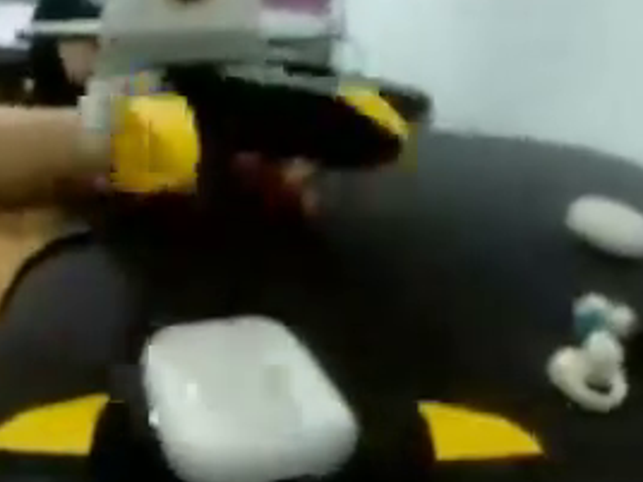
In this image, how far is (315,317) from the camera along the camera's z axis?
186mm

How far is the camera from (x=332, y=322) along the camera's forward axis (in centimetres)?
18.5

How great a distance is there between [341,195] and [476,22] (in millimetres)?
971

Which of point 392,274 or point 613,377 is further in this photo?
point 392,274

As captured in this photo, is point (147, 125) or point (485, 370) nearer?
point (147, 125)

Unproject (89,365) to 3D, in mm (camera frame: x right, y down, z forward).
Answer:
(-68, 40, 139)

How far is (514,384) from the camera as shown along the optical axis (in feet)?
0.507

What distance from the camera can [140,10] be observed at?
192mm

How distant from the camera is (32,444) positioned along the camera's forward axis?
3.19 inches

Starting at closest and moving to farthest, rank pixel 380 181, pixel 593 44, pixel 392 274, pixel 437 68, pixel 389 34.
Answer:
1. pixel 392 274
2. pixel 380 181
3. pixel 593 44
4. pixel 437 68
5. pixel 389 34

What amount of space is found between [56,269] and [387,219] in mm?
189

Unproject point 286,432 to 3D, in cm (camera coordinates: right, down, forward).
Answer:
(-0.6, 3.8, 9.5)

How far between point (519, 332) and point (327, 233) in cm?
11.7

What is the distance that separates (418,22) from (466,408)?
1.444 metres

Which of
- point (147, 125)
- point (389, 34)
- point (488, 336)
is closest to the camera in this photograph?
point (147, 125)

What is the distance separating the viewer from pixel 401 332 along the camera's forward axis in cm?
18.2

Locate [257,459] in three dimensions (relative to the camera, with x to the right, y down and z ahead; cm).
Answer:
(-1.1, 4.2, 9.1)

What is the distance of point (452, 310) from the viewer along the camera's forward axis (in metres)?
0.201

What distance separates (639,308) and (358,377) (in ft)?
0.503

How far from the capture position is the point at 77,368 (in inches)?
5.39

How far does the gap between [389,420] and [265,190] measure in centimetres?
15.4

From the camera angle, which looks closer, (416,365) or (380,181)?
(416,365)

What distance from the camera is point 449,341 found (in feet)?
0.584
